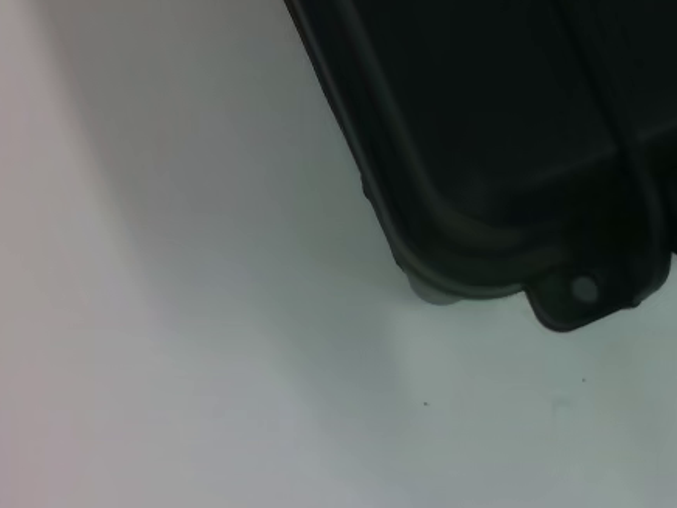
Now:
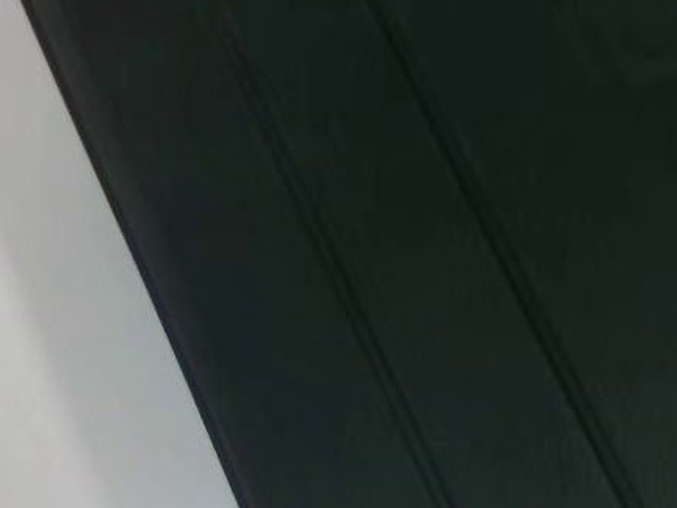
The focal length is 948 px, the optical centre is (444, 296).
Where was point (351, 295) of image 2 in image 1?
out of view
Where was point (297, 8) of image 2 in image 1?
out of view
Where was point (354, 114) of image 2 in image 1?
out of view
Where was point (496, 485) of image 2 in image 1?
[612, 3]
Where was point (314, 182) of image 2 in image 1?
out of view
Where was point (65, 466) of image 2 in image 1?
[80, 129]
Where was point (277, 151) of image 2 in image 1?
out of view
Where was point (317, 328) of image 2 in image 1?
out of view
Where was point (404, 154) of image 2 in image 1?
out of view
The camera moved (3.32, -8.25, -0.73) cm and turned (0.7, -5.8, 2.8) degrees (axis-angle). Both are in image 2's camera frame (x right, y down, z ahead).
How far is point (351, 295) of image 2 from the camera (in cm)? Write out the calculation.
In image 1: out of view, so can't triangulate
Depth by eye ≈ 17.6 cm
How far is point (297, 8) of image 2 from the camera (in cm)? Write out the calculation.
In image 1: out of view, so can't triangulate
Depth by eye ≈ 18.9 cm
